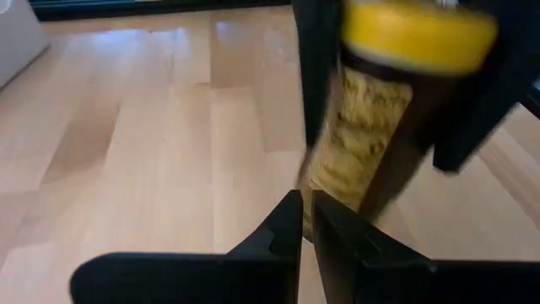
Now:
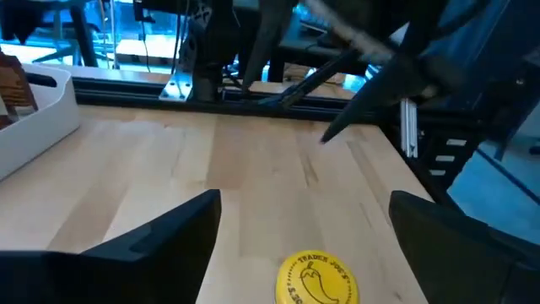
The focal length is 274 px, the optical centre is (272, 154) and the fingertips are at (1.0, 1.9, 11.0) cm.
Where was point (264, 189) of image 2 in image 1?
[279, 82]
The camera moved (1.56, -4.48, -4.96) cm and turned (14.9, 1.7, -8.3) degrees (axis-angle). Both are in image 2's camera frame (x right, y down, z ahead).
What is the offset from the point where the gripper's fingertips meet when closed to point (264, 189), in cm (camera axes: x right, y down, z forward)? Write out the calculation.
Match in image 1: (279, 82)
Lens distortion: small
Corrected for the turn = (279, 82) rotated by (-14.9, -1.7, 8.3) degrees = (276, 156)
Shift in y = 156 - 189 = -33 px
Pixels from centre = 156 - 154 = 2 px
Depth = (focal length * move down - pixels from centre * move ahead) / shift = (274 * (-4.48) - 2 * (-4.96)) / (-33) = (-1227.52 - (-9.92)) / (-33) = -1217.6 / (-33) = 36.9 cm
Right of the camera = (x - centre x) * depth / focal length = (264 - 272) * 36.9 / 274 = -1.1 cm
Down from the camera = (y - centre y) * depth / focal length = (189 - 154) * 36.9 / 274 = 4.7 cm
From the fingertips = (right, down, depth) - fingertips = (-1.1, 4.7, 36.9) - (1.0, 1.9, 11.0) = (-2.1, 2.8, 25.9) cm
Would closing now pinch that exact spot? no
